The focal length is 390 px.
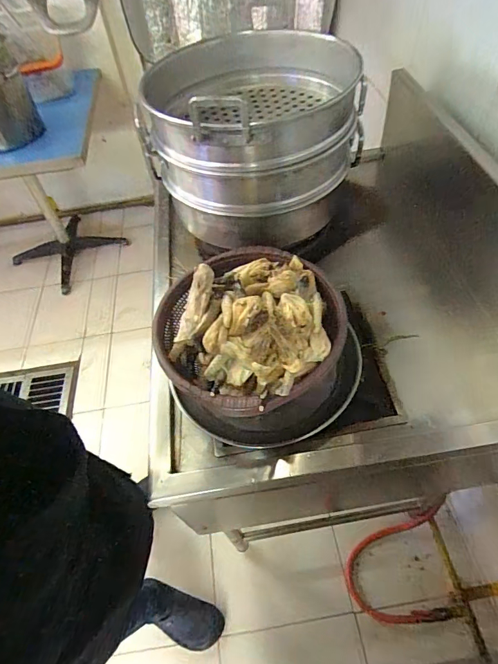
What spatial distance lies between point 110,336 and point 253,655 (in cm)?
140.1

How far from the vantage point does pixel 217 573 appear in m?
1.249

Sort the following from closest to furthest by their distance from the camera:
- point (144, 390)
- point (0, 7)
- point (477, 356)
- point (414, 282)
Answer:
point (477, 356), point (414, 282), point (144, 390), point (0, 7)

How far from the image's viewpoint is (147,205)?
2525 mm

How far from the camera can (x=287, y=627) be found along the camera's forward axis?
3.716 ft

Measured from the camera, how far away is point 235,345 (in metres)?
0.549

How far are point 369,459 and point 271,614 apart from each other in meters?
0.859

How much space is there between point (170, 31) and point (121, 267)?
1.293 metres

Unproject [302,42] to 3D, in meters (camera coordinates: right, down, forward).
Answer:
(0.118, -0.643, 0.858)

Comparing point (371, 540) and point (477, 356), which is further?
point (371, 540)

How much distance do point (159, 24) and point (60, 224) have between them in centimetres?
122.5

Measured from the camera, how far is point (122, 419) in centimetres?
164.9

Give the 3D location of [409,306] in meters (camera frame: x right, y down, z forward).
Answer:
(0.365, -0.058, 0.880)

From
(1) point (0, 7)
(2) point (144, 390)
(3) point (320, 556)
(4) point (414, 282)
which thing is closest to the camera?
(4) point (414, 282)

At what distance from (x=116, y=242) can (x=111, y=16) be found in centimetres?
114.6

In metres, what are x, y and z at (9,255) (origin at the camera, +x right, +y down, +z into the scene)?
(-1.513, -0.481, 2.443)

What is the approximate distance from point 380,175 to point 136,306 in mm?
1354

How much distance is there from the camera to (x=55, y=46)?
1760 millimetres

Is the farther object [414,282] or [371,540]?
[371,540]

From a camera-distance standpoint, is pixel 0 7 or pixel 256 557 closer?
pixel 256 557

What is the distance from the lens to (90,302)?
2.143m

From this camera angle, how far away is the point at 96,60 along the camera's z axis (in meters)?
2.148

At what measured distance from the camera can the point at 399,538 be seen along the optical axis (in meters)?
1.217
